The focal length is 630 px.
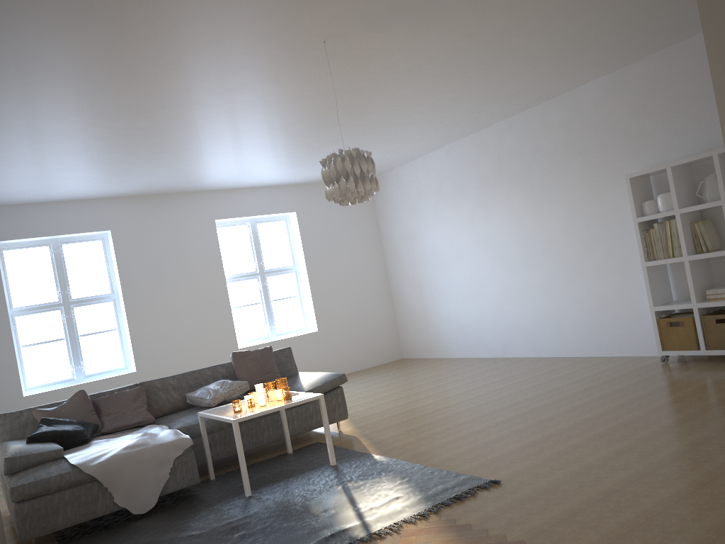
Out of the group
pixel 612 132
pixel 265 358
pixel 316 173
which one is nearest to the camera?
pixel 265 358

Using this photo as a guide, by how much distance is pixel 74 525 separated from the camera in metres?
4.07

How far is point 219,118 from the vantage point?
5238 millimetres

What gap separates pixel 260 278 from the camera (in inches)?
342

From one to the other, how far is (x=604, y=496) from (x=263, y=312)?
20.6ft

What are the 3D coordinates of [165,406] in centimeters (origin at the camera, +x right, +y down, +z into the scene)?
(-167, 105, 532)

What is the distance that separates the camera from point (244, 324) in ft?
28.0

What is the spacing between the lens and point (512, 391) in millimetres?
5743

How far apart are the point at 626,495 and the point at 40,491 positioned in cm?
323

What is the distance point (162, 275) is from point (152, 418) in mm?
3089

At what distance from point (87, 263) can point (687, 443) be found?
6.62m

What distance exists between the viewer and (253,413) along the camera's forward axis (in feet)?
13.5

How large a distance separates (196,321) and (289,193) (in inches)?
88.0

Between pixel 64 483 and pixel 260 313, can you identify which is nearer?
pixel 64 483

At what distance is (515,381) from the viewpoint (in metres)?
6.17

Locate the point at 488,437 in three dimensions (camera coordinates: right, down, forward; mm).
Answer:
(875, 1082, 4370)

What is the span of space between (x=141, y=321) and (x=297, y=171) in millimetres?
2660

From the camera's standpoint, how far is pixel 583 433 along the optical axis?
4057 millimetres

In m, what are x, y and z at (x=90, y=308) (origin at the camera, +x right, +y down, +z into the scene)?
(-3.25, 0.32, 7.52)

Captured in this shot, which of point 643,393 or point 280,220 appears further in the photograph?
point 280,220

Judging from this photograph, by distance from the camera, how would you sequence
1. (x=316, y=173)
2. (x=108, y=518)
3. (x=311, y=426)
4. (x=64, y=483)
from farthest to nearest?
(x=316, y=173), (x=311, y=426), (x=108, y=518), (x=64, y=483)

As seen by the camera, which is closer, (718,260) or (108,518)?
(108,518)

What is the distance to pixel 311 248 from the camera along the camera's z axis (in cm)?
894
